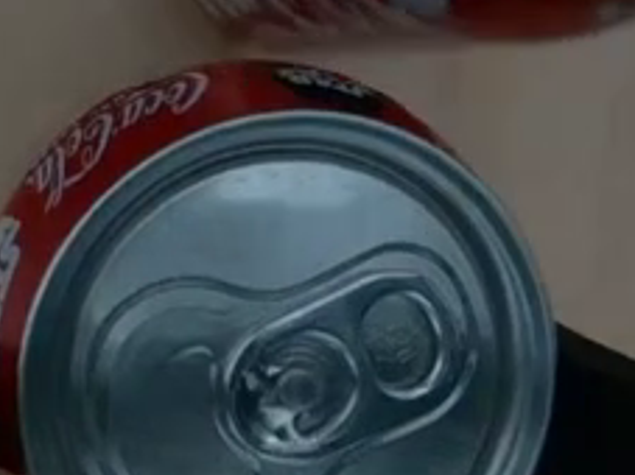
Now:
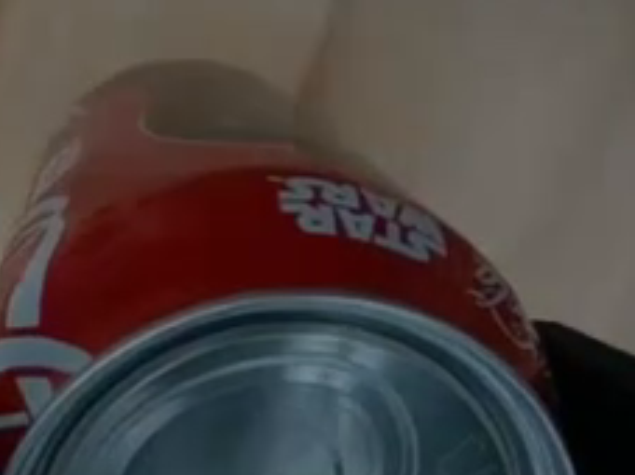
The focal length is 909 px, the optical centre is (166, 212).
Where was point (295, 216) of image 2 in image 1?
moved
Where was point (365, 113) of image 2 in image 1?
out of view
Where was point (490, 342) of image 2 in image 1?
on the gripper
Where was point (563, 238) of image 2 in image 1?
out of view
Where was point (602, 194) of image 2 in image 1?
out of view
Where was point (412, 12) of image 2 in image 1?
out of view
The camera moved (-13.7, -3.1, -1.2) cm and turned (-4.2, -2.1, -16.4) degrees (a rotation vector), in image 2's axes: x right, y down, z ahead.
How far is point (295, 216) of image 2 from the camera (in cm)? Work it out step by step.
Same point in image 1: it moved, so can't triangulate
Estimated depth ≈ 8.8 cm
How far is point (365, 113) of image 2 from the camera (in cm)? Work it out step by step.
Same point in image 1: out of view, so can't triangulate
Estimated depth ≈ 21.6 cm
